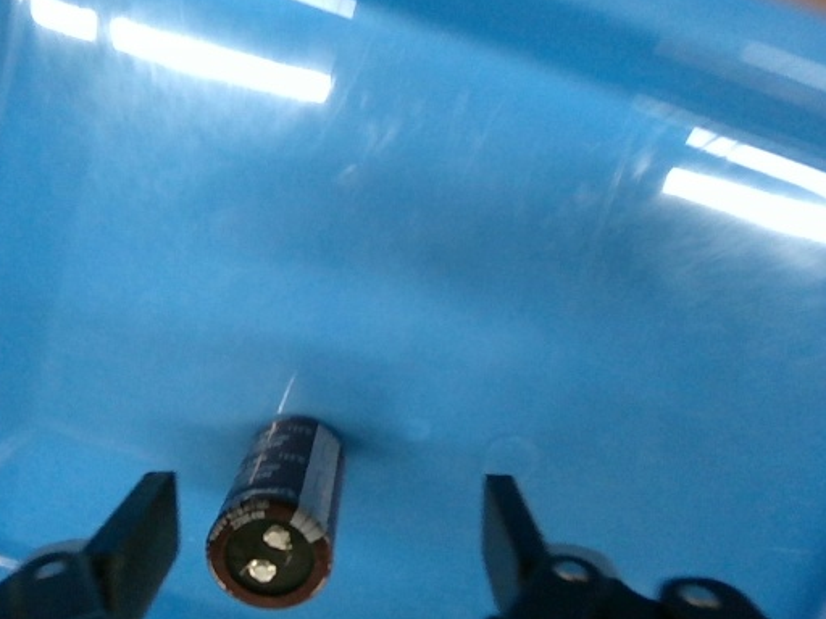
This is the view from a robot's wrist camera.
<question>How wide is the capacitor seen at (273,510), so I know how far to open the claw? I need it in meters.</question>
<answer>The capacitor seen at (273,510): about 0.029 m.</answer>
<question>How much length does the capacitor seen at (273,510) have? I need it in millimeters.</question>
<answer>My estimate is 52 mm.</answer>
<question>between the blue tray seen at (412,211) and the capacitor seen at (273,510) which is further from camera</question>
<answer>The blue tray, I'd say.</answer>
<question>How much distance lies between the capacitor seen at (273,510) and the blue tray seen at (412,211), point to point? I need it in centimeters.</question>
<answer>It's about 8.5 cm.</answer>
